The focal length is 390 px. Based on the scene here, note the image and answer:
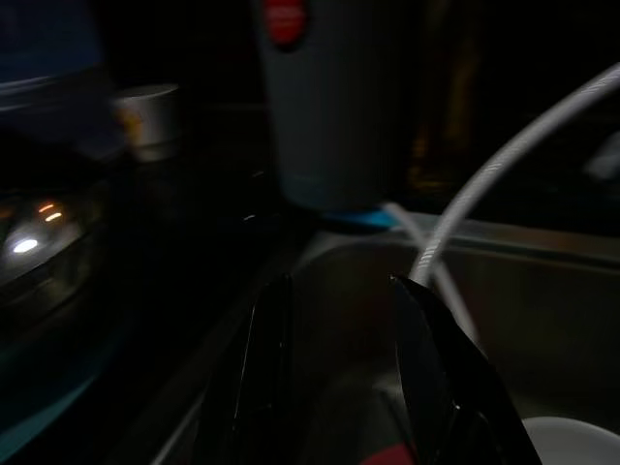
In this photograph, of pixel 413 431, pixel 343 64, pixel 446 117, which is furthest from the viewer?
pixel 446 117

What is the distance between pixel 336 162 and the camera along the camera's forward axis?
1.072ft

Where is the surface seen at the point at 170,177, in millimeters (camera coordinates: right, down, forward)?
(-160, -47, 446)

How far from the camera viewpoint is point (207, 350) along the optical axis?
0.241 metres

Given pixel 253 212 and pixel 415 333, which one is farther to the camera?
pixel 253 212

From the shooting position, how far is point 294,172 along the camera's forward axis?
34.6 centimetres

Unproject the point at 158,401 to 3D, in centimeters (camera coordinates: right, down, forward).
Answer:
(-8.1, 9.9, 20.6)

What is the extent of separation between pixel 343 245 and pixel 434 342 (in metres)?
0.284

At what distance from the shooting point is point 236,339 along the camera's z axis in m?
0.080

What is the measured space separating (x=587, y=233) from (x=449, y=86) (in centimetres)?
16.5

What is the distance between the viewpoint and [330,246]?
36.0 centimetres

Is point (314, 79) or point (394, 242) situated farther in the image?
point (394, 242)

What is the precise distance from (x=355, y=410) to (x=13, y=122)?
0.471 m

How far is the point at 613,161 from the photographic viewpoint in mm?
310

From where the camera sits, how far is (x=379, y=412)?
14.88 inches

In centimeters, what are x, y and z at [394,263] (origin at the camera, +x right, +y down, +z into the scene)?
(8.1, 4.2, 36.7)

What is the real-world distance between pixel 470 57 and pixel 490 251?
0.532 feet

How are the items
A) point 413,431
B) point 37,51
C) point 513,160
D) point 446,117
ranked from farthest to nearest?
point 37,51
point 446,117
point 513,160
point 413,431

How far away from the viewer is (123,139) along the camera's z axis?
492mm

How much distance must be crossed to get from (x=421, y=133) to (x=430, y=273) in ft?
0.497

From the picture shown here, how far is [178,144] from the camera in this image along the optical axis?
502 millimetres

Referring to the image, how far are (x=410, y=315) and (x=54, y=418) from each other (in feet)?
0.564

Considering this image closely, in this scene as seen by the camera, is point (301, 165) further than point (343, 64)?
Yes
